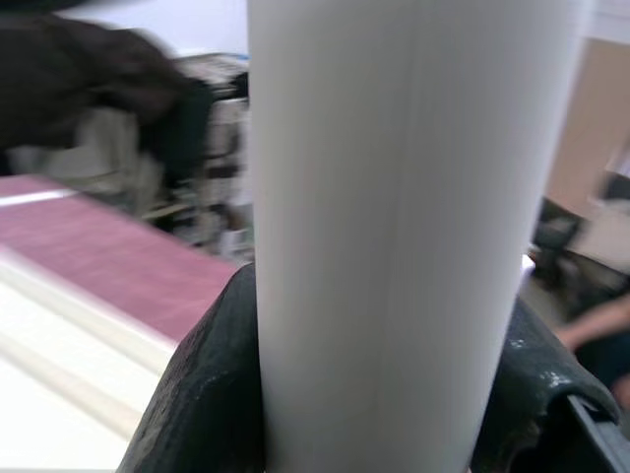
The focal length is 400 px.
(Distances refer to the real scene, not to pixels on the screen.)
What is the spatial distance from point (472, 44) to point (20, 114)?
3.169 feet

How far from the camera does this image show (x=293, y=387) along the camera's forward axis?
60 mm

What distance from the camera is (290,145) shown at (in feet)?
0.219

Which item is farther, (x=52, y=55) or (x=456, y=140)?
(x=52, y=55)

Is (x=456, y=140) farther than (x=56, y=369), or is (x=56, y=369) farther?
(x=56, y=369)

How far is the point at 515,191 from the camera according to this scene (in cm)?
6.6

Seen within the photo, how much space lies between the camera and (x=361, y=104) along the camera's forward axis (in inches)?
2.39

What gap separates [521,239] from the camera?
0.071m

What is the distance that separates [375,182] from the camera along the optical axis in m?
0.064

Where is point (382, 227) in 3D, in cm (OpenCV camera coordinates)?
(1.1, -0.1, 6.5)

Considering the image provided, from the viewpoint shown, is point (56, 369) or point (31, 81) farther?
point (31, 81)

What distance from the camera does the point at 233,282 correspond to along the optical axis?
0.073m

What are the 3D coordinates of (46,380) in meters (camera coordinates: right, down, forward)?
(-0.213, 0.118, 0.313)

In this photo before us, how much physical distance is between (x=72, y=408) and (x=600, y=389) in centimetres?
34.4

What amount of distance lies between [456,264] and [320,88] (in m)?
0.036

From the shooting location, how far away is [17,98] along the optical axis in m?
0.778

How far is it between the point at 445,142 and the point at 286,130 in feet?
0.083

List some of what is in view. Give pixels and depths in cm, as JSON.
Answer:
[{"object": "tube", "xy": [394, 197], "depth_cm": 6.4}]
